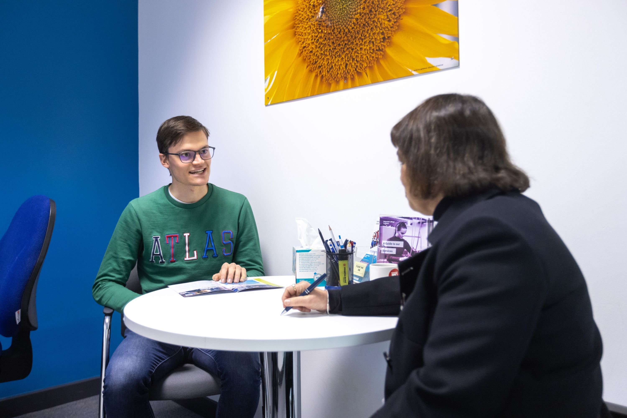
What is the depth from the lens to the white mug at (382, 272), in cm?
120.8
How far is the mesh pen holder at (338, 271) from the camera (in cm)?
131.4
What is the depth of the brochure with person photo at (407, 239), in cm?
127.5
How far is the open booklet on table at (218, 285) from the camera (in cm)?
146.7
